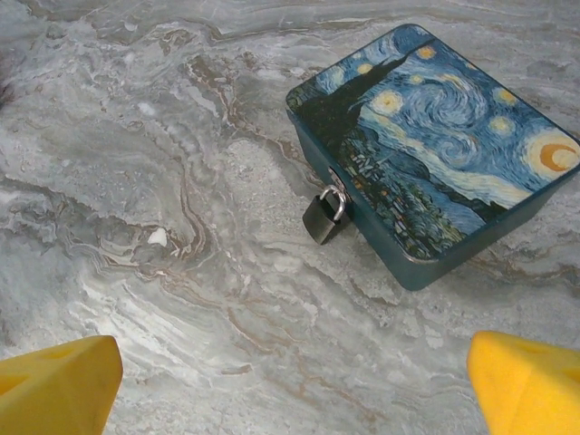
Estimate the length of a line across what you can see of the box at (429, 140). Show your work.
Actual size ≈ 13.2 cm
Edge pixels: (348, 199), (504, 87)
Size in pixels = sqrt((504 - 348)^2 + (199 - 87)^2) = 192 px
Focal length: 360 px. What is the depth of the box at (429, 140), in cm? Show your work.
Depth = focal length * actual size / size in pixels = 360 * 13.2 / 192 = 24.8 cm
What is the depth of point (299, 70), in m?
0.399
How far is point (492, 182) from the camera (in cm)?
21.4
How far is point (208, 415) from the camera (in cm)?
26.3
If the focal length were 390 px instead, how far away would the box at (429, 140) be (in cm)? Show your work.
Depth = focal length * actual size / size in pixels = 390 * 13.2 / 192 = 26.8 cm
